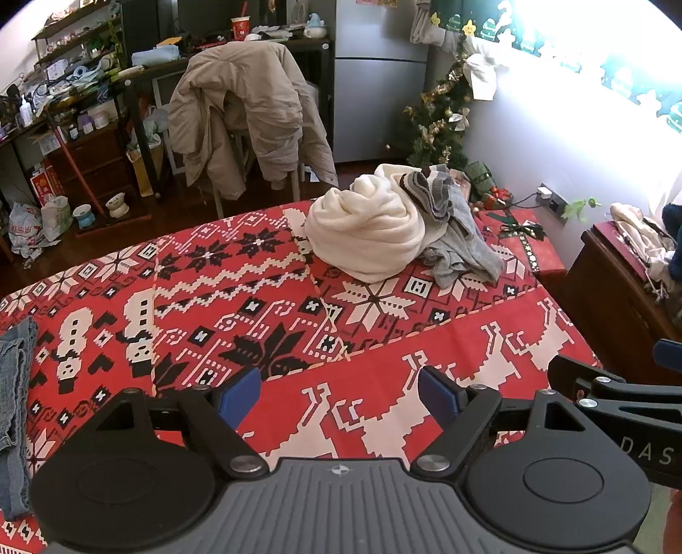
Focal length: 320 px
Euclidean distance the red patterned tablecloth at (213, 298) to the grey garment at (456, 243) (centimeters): 34.6
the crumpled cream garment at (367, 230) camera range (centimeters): 37.7
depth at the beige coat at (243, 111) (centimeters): 91.5
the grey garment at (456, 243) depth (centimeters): 43.0
